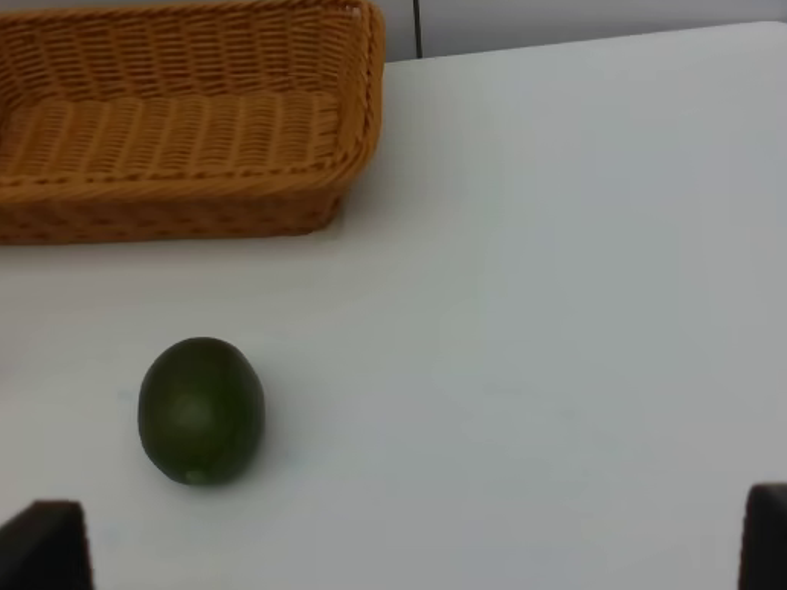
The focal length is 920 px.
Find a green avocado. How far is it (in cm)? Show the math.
Pixel: (200, 409)
Edge pixels: (201, 337), (201, 485)
Size in pixels = 485 - 337 = 148 px
Actual size ~ 7.1 cm
Depth = focal length * actual size / size in pixels = 920 * 7.1 / 148 = 44.1 cm
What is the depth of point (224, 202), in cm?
51.2
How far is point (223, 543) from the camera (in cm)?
41.6
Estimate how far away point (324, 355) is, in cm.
48.6
